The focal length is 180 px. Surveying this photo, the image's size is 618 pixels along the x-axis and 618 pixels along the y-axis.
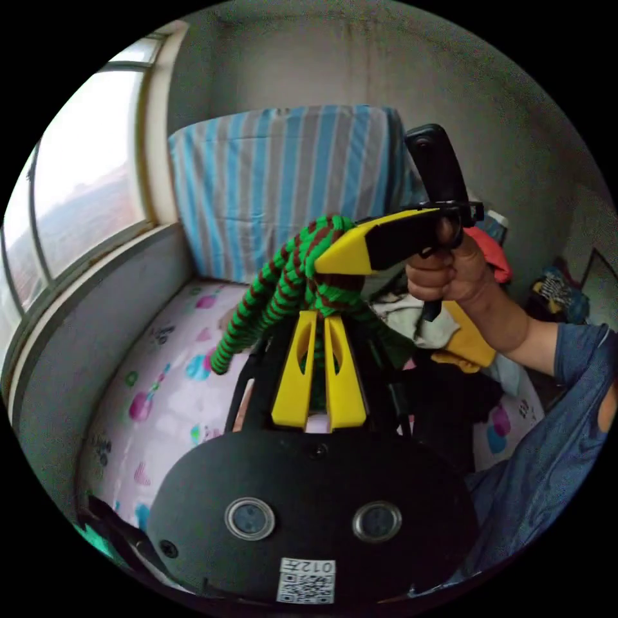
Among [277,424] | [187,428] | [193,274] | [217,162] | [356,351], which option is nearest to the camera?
[277,424]

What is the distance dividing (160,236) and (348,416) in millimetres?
1180

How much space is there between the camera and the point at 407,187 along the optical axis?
711 mm

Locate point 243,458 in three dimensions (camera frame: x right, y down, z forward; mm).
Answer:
(-21, 44, 43)

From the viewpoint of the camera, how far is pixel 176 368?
601mm

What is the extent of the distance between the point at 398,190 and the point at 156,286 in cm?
138.7

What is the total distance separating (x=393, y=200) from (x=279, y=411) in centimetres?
98.4

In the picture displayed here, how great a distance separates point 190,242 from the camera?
87.9 cm

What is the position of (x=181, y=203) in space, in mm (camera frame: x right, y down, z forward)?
(-703, -601, 717)

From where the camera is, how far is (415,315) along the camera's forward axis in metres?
0.54

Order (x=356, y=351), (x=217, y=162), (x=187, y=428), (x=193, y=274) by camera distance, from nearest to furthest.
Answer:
1. (x=356, y=351)
2. (x=187, y=428)
3. (x=217, y=162)
4. (x=193, y=274)

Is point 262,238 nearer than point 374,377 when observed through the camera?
No

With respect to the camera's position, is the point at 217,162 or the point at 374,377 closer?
the point at 374,377

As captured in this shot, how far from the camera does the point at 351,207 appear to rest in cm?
69.2

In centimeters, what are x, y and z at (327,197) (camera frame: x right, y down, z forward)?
(6.6, -49.1, 66.8)

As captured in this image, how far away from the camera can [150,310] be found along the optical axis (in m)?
0.78

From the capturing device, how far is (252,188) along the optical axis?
2.187ft

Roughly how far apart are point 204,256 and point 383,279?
965 millimetres

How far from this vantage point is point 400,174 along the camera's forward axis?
65.7 cm

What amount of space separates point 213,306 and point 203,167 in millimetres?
717

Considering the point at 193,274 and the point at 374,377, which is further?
the point at 193,274

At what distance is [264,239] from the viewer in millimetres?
828
